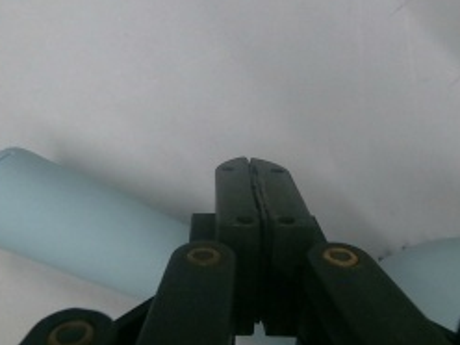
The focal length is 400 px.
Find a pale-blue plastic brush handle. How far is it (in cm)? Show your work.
Location: (38, 210)
Edge pixels: (54, 266), (90, 180)
Size in the image = √((90 - 54)² + (266 - 180)²) = 93 px
Actual size ≈ 2.9 cm
Distance from the camera = focal length × actual size / size in the image = 400 × 2.9 / 93 = 12.5 cm
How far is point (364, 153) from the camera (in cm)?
13.2
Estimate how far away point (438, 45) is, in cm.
13.4
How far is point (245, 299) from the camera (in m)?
0.08
